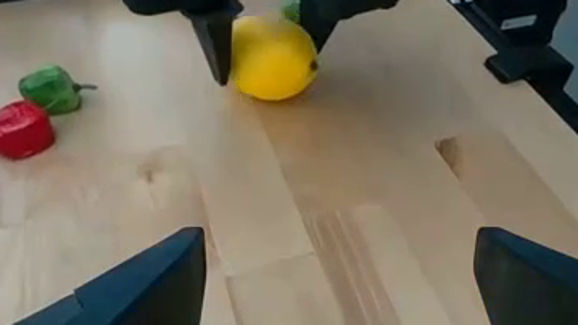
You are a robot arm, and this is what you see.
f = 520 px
1. the move, not forward, that aims the claw at the yellow lemon at (276, 50)? Measure in cm. Round it.
Left 2 cm, up 2 cm.
2. Does the end effector have to travel left to line up with the red pepper at (18, 129)? (Y/N)
Y.
3. please estimate depth for the red pepper at (18, 129)
Measure in cm. Round it.
Around 30 cm.
4. How far is the yellow lemon at (276, 50) in front of your fingers, counting only the gripper's forward direction? Measure in cm. Round it.
Around 22 cm.
